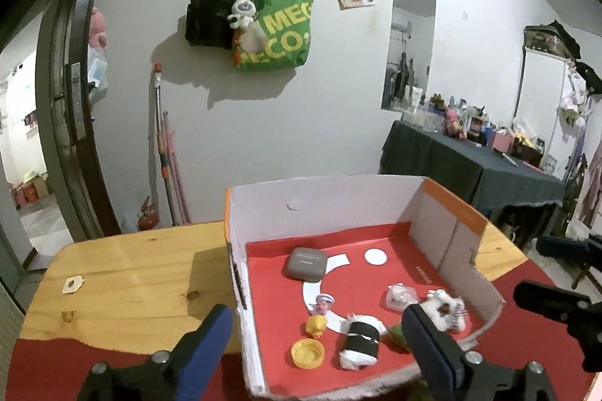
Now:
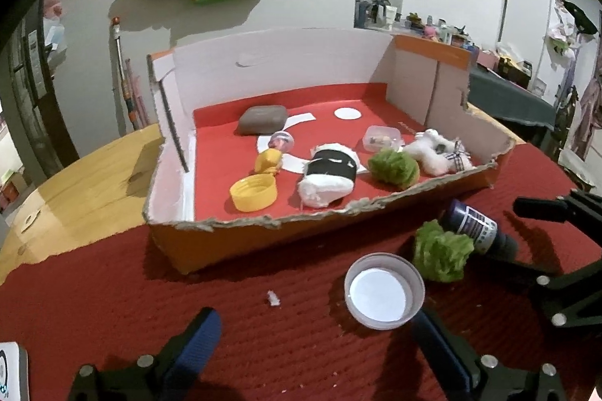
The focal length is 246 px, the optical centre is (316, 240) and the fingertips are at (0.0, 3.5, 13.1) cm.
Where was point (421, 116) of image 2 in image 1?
[435, 260]
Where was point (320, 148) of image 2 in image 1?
[355, 319]
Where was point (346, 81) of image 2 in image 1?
[377, 222]
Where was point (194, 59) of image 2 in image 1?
[251, 198]
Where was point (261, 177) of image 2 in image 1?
[312, 342]
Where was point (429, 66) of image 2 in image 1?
[449, 219]
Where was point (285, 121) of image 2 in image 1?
[325, 270]
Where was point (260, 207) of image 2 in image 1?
[313, 367]
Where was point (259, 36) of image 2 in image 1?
[307, 182]
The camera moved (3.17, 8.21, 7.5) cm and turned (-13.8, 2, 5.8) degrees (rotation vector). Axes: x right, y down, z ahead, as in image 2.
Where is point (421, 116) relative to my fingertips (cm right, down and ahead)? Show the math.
In image 1: (435, 260)
Lens distortion: too large to triangulate
Depth by eye ≈ 24.6 cm
Right of the camera ≈ 12.4 cm
Down from the camera ≈ -14.7 cm
Offset = (right, down, depth) − fingertips = (12.4, -14.7, 24.6) − (0.0, 3.5, 13.1) = (12.4, -18.2, 11.5) cm
Is that point where the fingertips would close? no
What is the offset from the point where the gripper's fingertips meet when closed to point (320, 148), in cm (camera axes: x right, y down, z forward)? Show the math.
In image 1: (355, 319)
Lens distortion: too large to triangulate
Depth by eye ≈ 16.7 cm
Right of the camera ≈ 0.2 cm
Down from the camera ≈ -6.6 cm
Offset = (right, down, depth) − fingertips = (0.2, -6.6, 16.7) − (0.0, 3.5, 13.1) = (0.2, -10.1, 3.6) cm
Is that point where the fingertips would close? no
